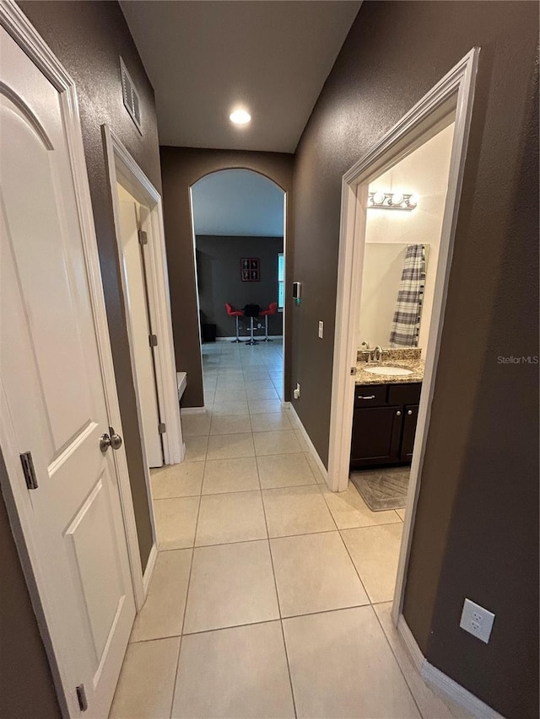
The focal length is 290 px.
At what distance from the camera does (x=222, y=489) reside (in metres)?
2.25

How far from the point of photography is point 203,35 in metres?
1.57

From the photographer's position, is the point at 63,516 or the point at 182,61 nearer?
the point at 63,516

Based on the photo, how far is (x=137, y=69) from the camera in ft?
5.46

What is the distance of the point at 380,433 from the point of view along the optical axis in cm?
226

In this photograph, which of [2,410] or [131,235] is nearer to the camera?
[2,410]

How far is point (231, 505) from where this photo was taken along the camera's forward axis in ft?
6.82

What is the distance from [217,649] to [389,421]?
1698mm

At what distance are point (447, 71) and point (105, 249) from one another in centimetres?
132

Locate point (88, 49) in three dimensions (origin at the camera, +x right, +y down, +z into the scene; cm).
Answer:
(-65, -111, 105)

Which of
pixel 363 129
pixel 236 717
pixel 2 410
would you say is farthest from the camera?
pixel 363 129

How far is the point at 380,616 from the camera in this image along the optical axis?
1.37 meters

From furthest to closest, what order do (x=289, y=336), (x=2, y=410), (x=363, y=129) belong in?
(x=289, y=336) > (x=363, y=129) > (x=2, y=410)

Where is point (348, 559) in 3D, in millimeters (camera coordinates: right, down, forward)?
(451, 1143, 1667)

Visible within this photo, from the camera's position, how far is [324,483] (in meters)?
2.29

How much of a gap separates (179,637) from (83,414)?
44.5 inches

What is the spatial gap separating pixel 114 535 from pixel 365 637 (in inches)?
46.4

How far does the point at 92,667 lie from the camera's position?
3.13 ft

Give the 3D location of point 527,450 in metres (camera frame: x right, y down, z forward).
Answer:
(0.67, 0.24, 0.75)

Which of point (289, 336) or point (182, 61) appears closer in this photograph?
point (182, 61)

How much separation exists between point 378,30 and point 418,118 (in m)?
0.65

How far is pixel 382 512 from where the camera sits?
6.53ft

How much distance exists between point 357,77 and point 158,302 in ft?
5.84
